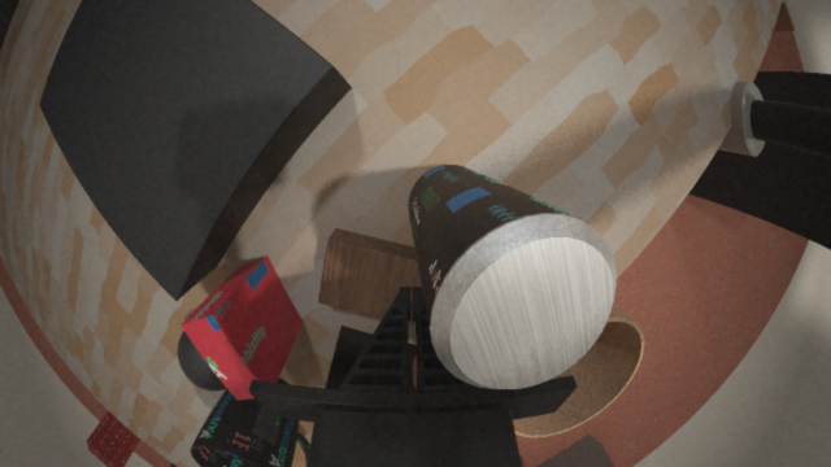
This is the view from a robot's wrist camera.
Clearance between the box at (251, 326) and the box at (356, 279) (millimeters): 31
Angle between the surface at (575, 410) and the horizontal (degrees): 90
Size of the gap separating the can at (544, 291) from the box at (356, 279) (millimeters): 7
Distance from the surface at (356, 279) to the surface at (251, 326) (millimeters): 70
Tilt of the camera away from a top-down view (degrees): 18
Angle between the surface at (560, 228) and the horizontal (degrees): 45
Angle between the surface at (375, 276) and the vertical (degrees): 90
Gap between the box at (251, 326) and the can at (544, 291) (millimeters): 105
